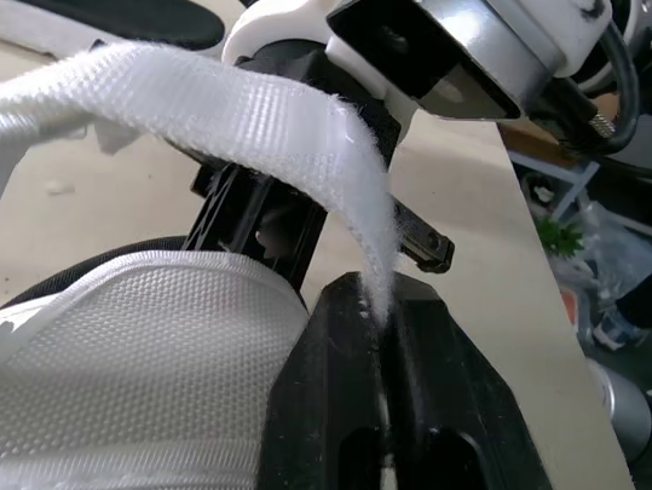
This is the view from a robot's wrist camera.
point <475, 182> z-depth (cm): 29.8
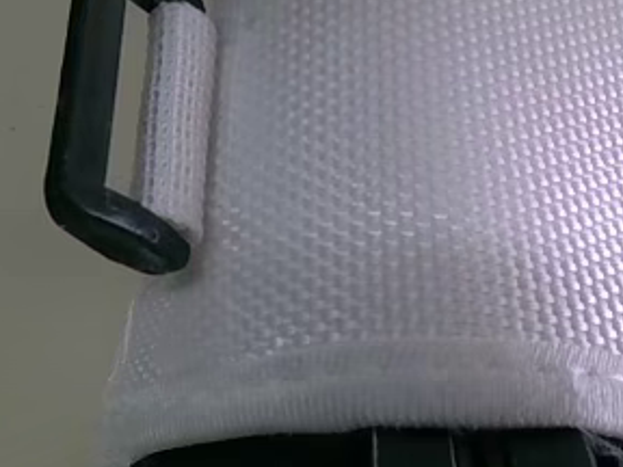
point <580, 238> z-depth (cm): 7.4
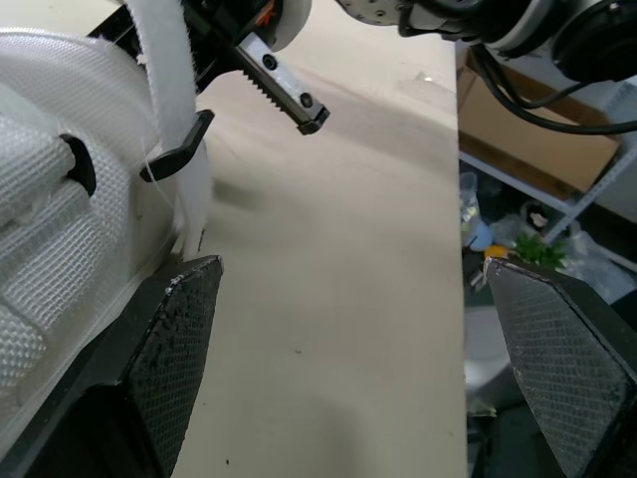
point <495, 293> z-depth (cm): 9.8
